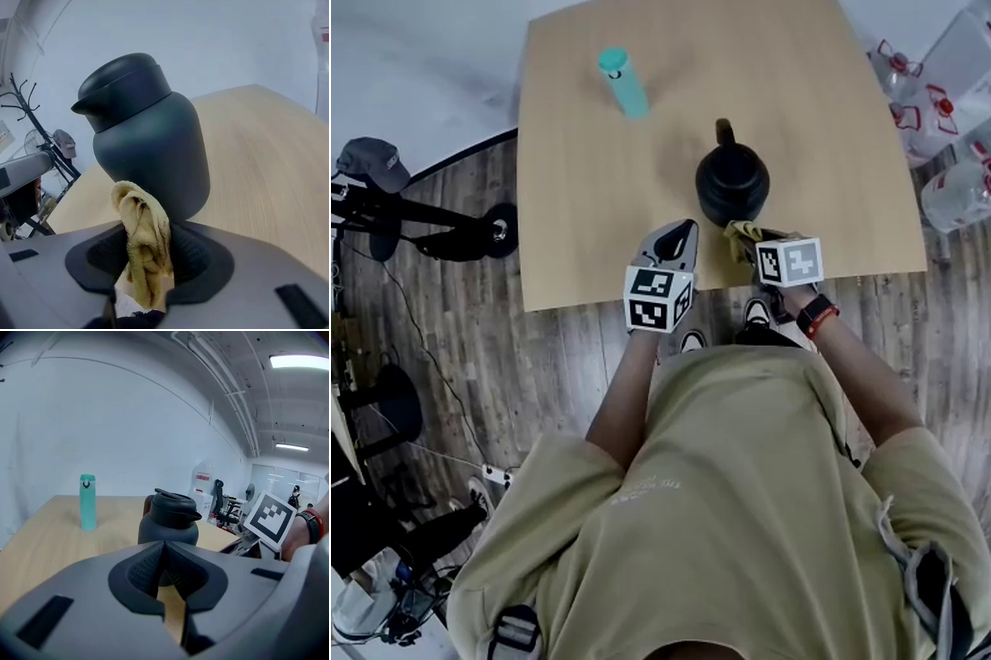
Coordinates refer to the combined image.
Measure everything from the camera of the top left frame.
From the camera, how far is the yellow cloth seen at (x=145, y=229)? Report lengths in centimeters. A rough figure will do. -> Close to 9 centimeters.
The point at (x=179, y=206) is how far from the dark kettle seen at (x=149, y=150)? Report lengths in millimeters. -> Roughly 79 millimeters.
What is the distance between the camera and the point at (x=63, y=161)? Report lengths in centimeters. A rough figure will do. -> 82 centimeters.
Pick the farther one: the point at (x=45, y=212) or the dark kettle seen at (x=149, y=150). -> The point at (x=45, y=212), I'd say.
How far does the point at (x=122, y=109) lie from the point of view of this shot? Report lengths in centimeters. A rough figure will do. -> About 8 centimeters from the camera.
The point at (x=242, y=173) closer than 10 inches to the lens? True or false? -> True
